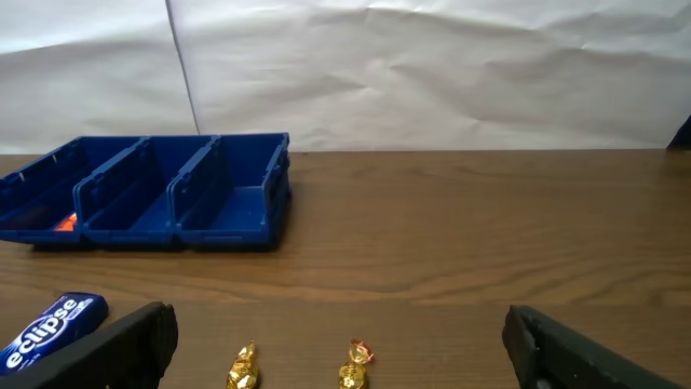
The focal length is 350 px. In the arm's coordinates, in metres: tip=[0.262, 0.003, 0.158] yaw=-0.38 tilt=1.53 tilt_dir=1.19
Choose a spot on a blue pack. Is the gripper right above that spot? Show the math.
Blue pack: pixel (49, 325)
Where the gripper would land: below the image
Offset right in the image ~ -0.238 m
Offset up in the image ~ 0.110 m
Image right, in the arm's axes = (cos(yaw), sin(yaw)) = (cos(-0.38), sin(-0.38)) = (0.929, -0.371)
Image up, in the arm's axes = (-sin(yaw), cos(yaw)) = (0.371, 0.929)
Move = offset right * image right + offset up * image up = -0.238 * (0.929, -0.371) + 0.110 * (0.371, 0.929) = (-0.180, 0.190) m
Goal = tip + move = (0.262, 0.003) + (-0.180, 0.190) = (0.082, 0.193) m
Length of the move = sqrt((-0.180)**2 + 0.190**2) = 0.262 m
Lined up (within 0.02 m)? 0.262 >= 0.02, so no
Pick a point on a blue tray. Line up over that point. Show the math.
Blue tray: pixel (232, 200)
Where the gripper would land: below the image
Offset right in the image ~ -0.161 m
Offset up in the image ~ 0.332 m
Image right, in the arm's axes = (cos(yaw), sin(yaw)) = (cos(-0.38), sin(-0.38)) = (0.929, -0.371)
Image up, in the arm's axes = (-sin(yaw), cos(yaw)) = (0.371, 0.929)
Move = offset right * image right + offset up * image up = -0.161 * (0.929, -0.371) + 0.332 * (0.371, 0.929) = (-0.026, 0.368) m
Goal = tip + move = (0.262, 0.003) + (-0.026, 0.368) = (0.236, 0.371) m
Length of the move = sqrt((-0.026)**2 + 0.368**2) = 0.369 m
Lined up to begin with (within 0.02 m)? 0.369 >= 0.02, so no
